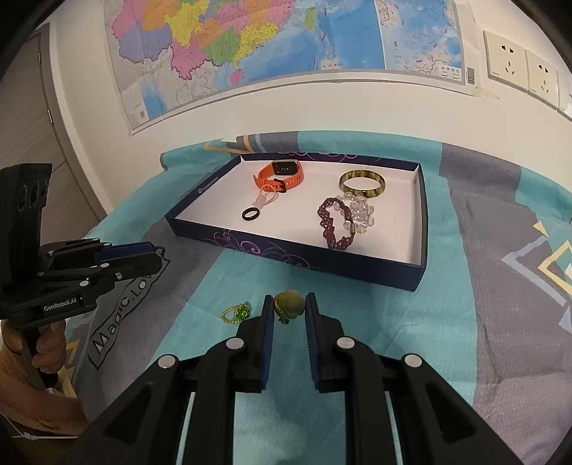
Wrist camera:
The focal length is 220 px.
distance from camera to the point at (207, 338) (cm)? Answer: 15.9 centimeters
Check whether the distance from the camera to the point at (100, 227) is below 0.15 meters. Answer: no
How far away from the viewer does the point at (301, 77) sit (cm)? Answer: 32.1 centimeters
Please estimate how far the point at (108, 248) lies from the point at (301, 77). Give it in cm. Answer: 37.9 centimeters
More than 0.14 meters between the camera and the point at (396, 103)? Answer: yes
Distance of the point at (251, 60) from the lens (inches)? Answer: 12.8 inches
